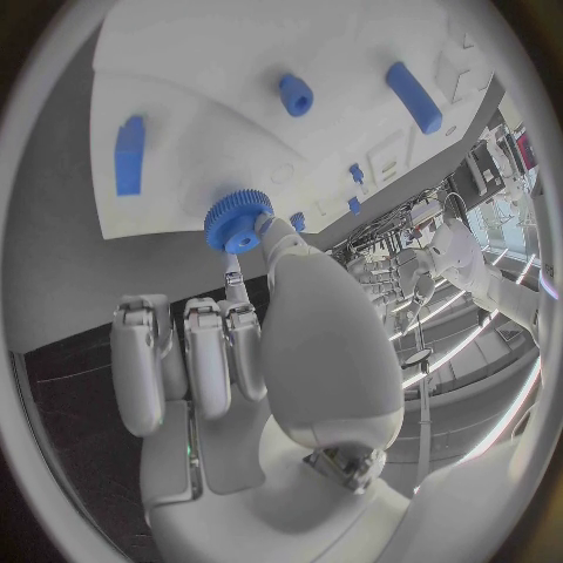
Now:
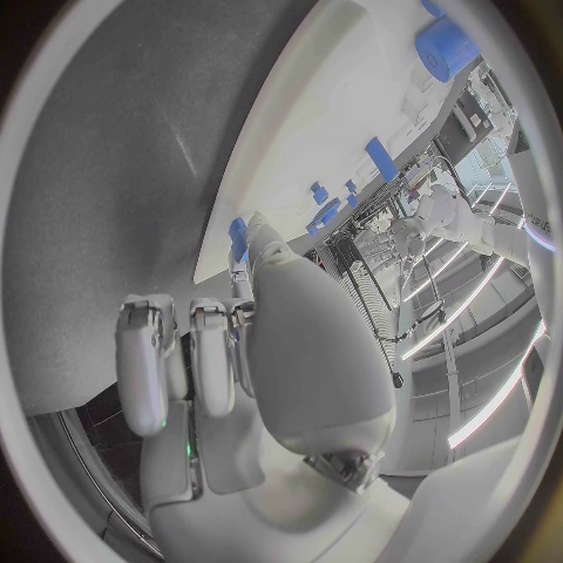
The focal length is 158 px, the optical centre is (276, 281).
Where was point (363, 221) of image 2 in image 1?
[359, 246]
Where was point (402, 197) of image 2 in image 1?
[402, 236]
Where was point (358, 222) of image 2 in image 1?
[354, 246]
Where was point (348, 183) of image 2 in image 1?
[354, 168]
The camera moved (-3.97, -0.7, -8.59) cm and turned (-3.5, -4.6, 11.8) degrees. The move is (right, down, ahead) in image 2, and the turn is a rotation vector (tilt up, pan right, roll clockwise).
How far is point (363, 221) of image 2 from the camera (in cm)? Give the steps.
Match in image 1: (359, 246)
Lens distortion: too large to triangulate
Depth ≈ 79.8 cm
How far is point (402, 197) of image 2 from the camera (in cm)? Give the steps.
Match in image 1: (402, 236)
Lens distortion: too large to triangulate
Depth ≈ 96.9 cm
